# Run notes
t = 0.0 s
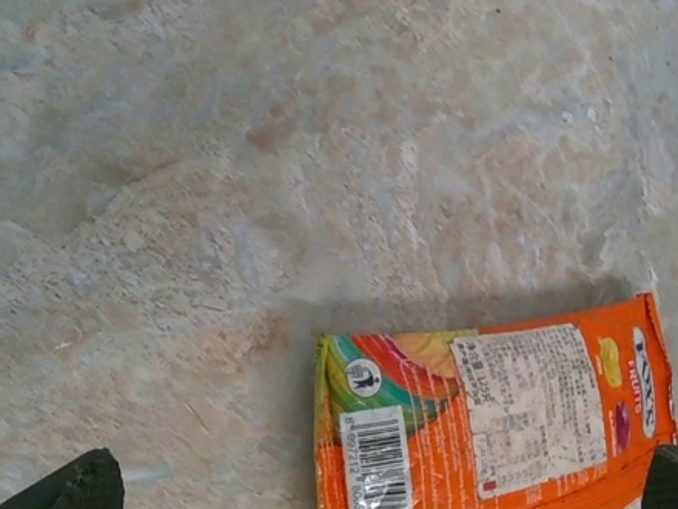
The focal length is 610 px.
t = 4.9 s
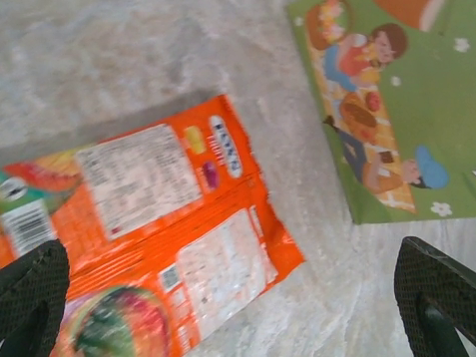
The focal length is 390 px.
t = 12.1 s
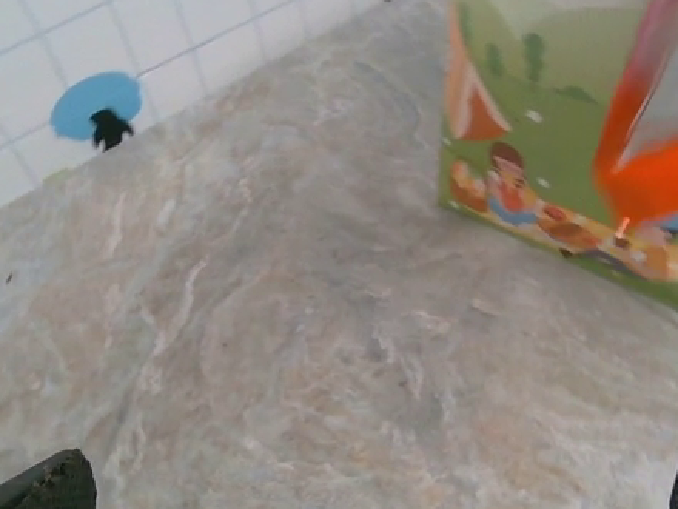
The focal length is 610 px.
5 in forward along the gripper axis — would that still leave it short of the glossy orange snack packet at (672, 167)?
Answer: Yes
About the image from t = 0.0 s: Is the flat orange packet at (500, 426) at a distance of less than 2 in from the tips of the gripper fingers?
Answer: No
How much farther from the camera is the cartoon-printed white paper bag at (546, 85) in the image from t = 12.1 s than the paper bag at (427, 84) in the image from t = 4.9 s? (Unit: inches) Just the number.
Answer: 2.4
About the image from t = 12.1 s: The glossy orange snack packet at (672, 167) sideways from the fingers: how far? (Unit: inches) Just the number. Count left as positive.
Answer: -6.0
